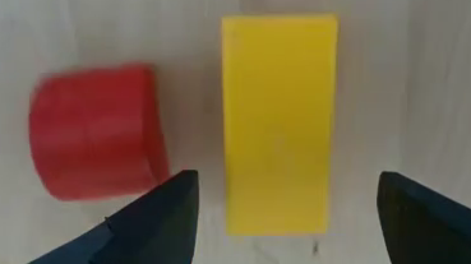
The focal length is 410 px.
TCP lateral offset to the short red rounded block located at (96,130) (meters; positive means right) = -0.052
TCP lateral offset to the yellow block located at (278,123) (meters; count right as positive) = -0.002
the yellow block located at (278,123) above/below tool axis (wrist cam) (meters; count up as positive) = +0.017
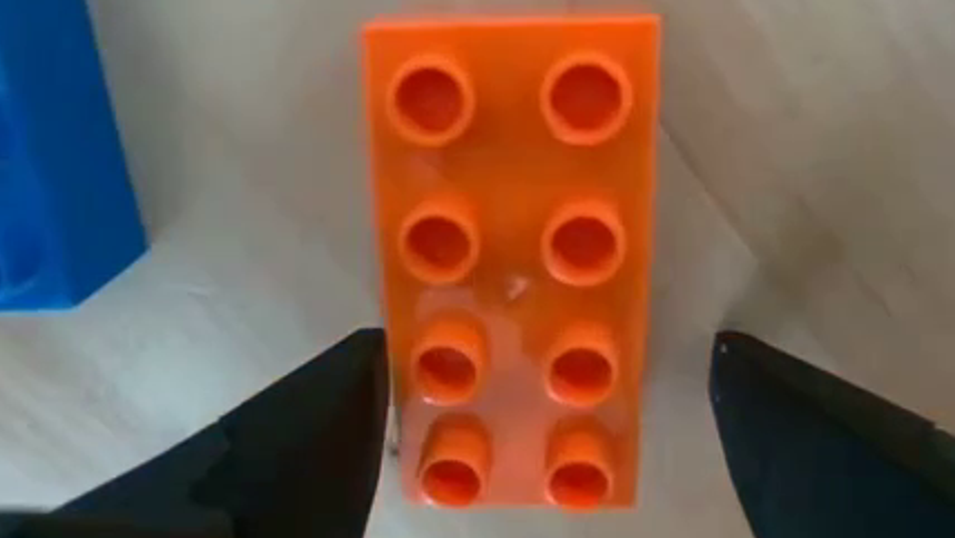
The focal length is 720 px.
TCP lateral offset to the orange studded brick (meters; positive means right) = -0.008
the orange studded brick above/below tool axis (wrist cam) (meters; use signs: + is up) = +0.021
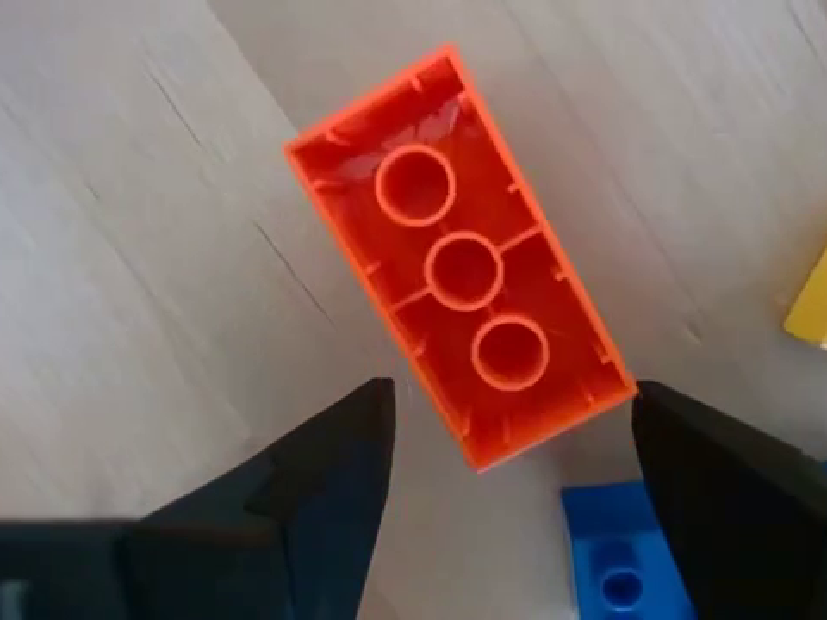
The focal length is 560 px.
TCP lateral offset to the blue stud located at (628,560) (meters; use signs: + is right) = +0.020
the blue stud located at (628,560) above/below tool axis (wrist cam) (meters; positive means up) = -0.024
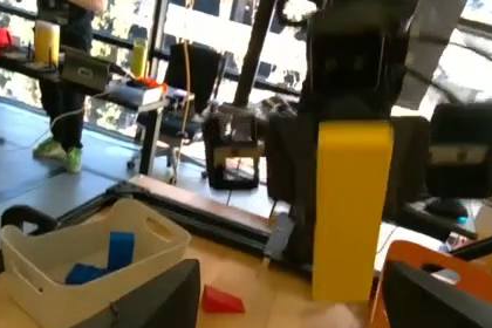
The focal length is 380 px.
TCP lateral offset to the white bin located at (34,251) (meters; use signs: + is right) = -0.279
